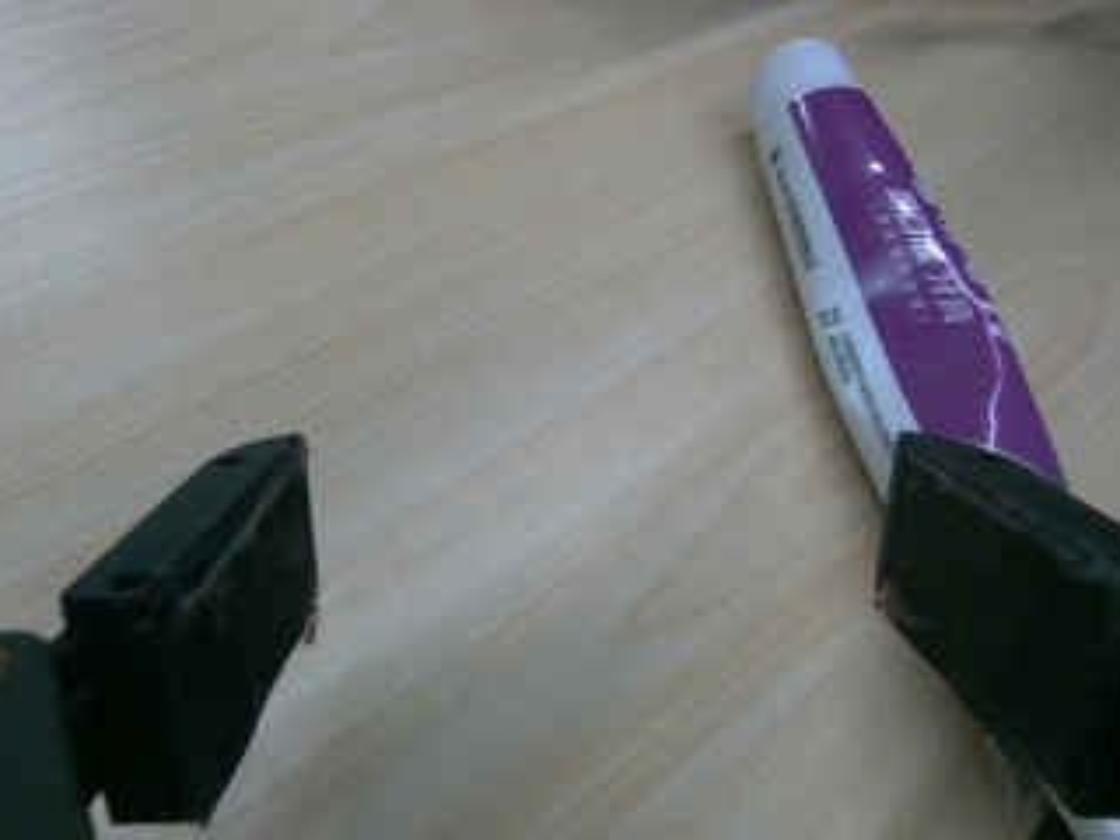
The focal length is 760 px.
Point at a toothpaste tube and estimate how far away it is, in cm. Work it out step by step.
Location: (901, 299)
Opposite edges: (810, 313), (962, 248)
Size in pixels = √((962 - 810)² + (313 - 248)²) = 165 px
True size ≈ 3.4 cm
Distance from the camera = focal length · true size / size in pixels = 760 · 3.4 / 165 = 15.7 cm
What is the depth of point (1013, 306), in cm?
19.8
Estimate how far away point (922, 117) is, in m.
0.242
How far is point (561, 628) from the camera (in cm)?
13.3
